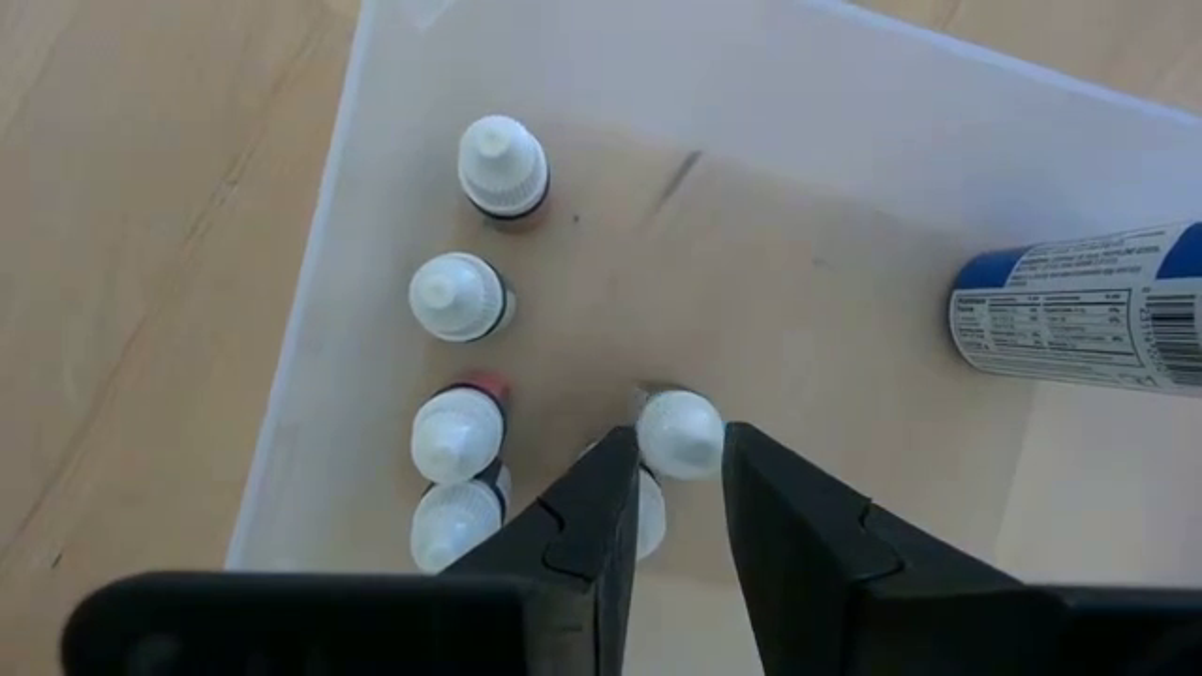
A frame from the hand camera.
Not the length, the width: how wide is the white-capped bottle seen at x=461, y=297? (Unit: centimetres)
1.9 centimetres.
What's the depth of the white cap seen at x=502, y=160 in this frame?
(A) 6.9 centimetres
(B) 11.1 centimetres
(B) 11.1 centimetres
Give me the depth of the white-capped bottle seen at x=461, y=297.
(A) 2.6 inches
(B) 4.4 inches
(B) 4.4 inches
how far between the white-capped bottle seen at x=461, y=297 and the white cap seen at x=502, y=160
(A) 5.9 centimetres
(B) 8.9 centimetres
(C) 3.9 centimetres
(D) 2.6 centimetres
(D) 2.6 centimetres
